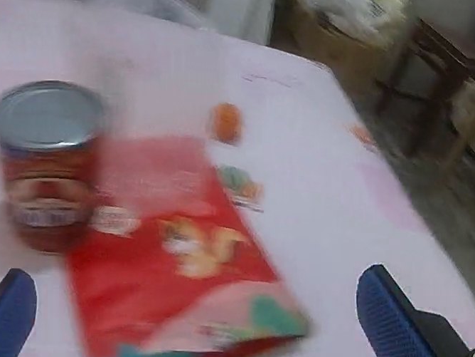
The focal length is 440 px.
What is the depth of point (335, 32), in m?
1.49
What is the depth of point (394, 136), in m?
1.58
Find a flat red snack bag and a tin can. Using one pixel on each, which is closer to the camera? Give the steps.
Flat red snack bag: pixel (189, 259), depth ≈ 29.3 cm
Tin can: pixel (47, 166), depth ≈ 21.6 cm
Depths: 21.6 < 29.3
Closer to the camera: tin can
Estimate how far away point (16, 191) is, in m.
0.23
